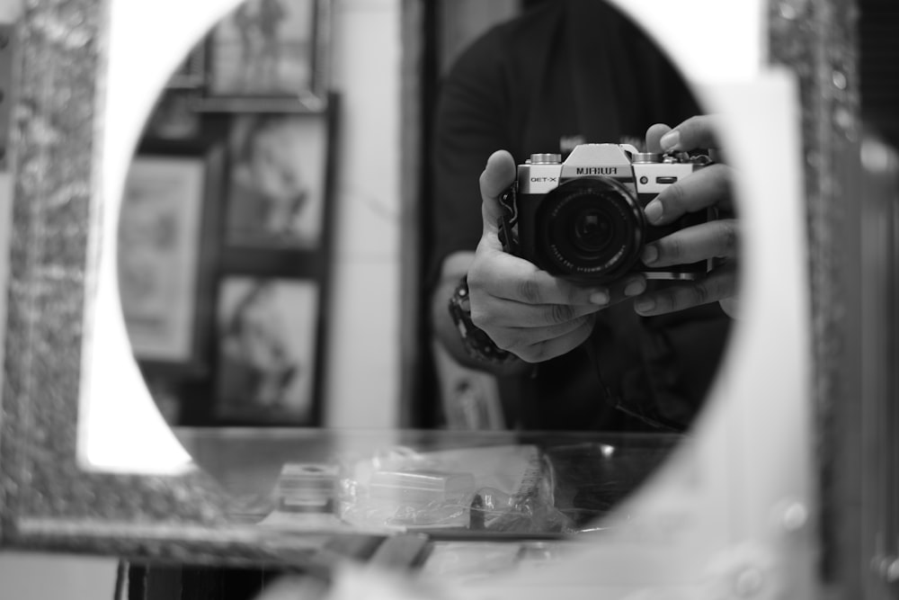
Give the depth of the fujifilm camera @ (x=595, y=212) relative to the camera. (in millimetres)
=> 666 mm
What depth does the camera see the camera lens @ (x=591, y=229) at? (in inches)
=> 26.0 in
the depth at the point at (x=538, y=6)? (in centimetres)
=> 77.8 cm
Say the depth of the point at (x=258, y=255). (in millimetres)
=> 847 mm
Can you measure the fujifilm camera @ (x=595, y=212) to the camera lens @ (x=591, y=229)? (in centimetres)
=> 1.1 cm
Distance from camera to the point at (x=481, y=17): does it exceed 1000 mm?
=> no
